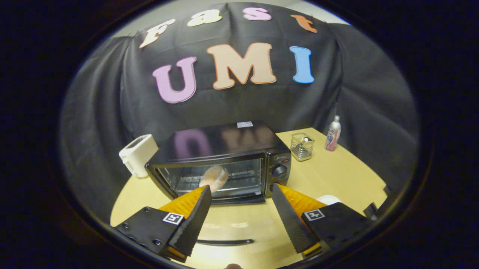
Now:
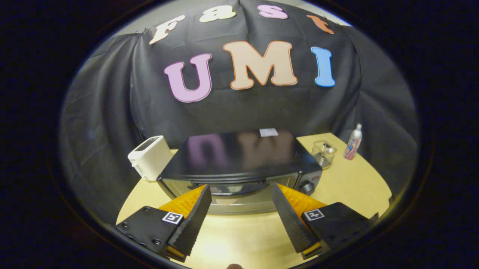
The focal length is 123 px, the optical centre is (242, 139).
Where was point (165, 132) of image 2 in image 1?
[153, 132]
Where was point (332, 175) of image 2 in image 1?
[313, 166]
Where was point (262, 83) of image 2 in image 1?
[243, 82]
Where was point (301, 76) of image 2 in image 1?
[280, 75]
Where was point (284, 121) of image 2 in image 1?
[264, 118]
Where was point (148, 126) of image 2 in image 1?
[137, 127]
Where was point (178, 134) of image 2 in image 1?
[165, 133]
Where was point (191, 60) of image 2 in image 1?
[177, 63]
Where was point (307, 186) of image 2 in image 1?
[279, 168]
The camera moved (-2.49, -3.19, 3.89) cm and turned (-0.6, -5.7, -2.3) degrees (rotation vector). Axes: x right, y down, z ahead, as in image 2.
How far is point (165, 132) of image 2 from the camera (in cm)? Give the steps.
In image 1: (153, 132)
Lens distortion: too large to triangulate
Depth ≈ 70.9 cm
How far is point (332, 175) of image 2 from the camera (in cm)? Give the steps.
In image 1: (313, 166)
Lens distortion: too large to triangulate
Depth ≈ 34.7 cm
